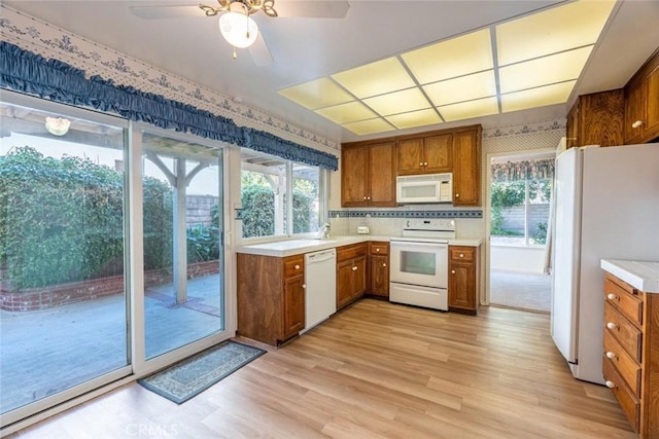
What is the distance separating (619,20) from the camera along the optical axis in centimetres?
162

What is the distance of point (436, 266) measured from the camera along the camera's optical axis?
12.2 ft

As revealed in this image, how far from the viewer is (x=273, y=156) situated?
354 cm

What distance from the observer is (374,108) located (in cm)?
320

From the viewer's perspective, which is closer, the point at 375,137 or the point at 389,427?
the point at 389,427

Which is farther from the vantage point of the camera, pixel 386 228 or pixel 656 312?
pixel 386 228

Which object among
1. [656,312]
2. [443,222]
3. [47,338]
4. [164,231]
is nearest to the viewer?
[656,312]

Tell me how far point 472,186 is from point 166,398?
12.5 ft

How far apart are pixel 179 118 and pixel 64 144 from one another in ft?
2.48

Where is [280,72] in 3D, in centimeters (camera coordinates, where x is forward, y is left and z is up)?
(232, 39, 118)

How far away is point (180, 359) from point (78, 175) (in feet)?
5.37

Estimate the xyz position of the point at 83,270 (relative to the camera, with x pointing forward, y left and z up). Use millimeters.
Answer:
(2037, 1728, -362)

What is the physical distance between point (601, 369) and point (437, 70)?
2.55 metres

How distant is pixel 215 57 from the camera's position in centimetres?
212

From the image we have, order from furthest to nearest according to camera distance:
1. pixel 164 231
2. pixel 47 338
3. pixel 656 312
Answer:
pixel 164 231, pixel 47 338, pixel 656 312

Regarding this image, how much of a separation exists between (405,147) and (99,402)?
411 cm

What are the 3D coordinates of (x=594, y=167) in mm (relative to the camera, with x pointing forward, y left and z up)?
(2080, -1905, 377)

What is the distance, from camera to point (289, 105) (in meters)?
3.07

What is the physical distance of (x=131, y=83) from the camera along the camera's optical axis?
6.91 ft

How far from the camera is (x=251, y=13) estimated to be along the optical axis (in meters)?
1.45

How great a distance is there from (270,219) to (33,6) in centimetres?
248

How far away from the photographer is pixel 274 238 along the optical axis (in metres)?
3.55

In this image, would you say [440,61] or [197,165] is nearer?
[440,61]
